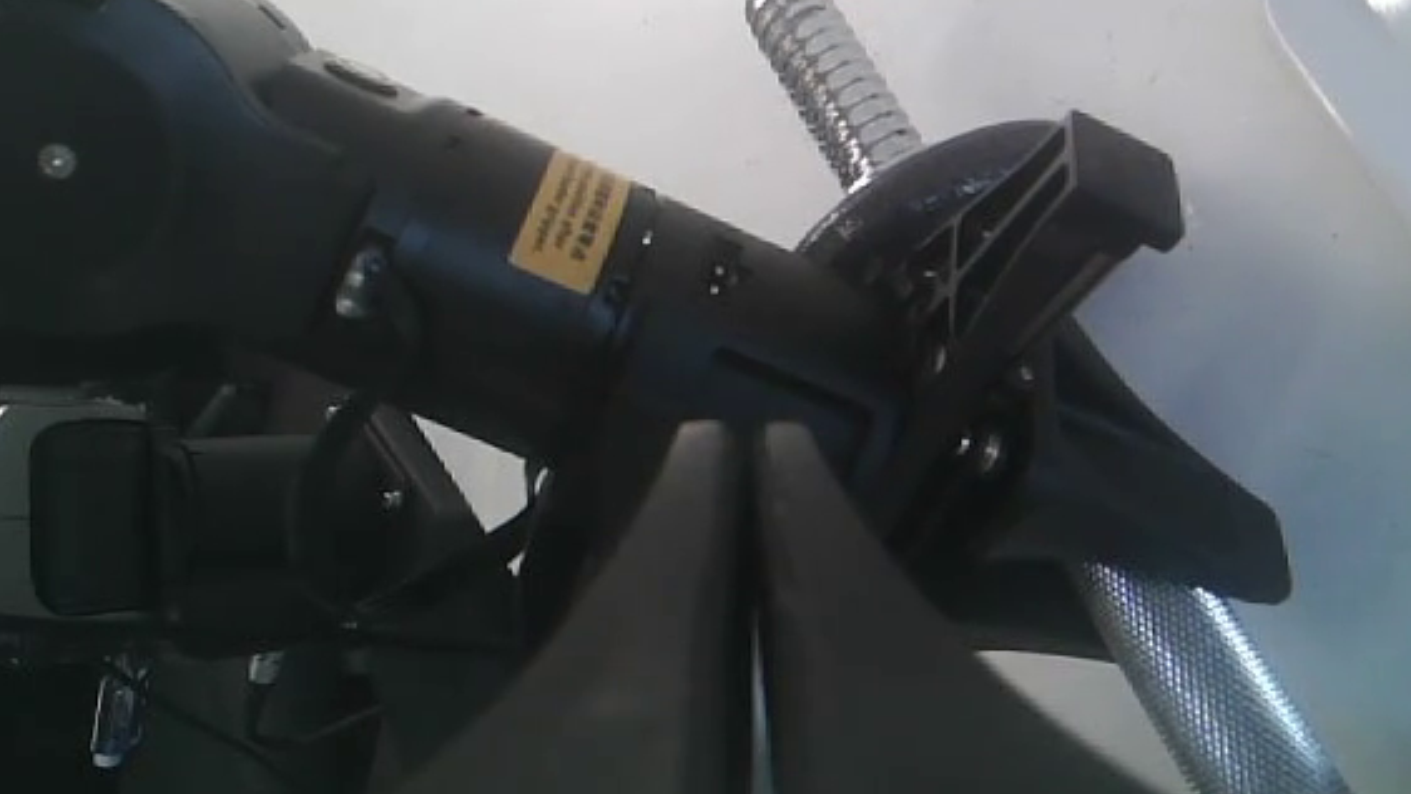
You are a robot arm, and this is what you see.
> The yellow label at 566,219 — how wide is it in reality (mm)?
Approximately 15 mm.
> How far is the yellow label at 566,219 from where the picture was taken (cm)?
It's roughly 21.3 cm from the lens.
